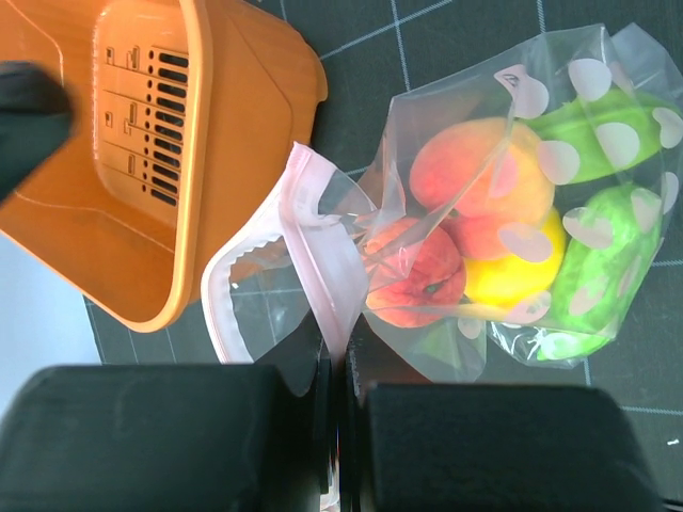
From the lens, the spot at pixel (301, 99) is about 34.4 centimetres away.
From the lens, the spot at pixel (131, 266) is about 41.8 centimetres away.
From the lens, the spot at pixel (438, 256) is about 25.9 centimetres away.
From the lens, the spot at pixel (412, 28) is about 33.4 centimetres away.
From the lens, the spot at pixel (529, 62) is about 29.4 centimetres away.
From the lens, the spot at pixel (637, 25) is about 26.1 centimetres away.
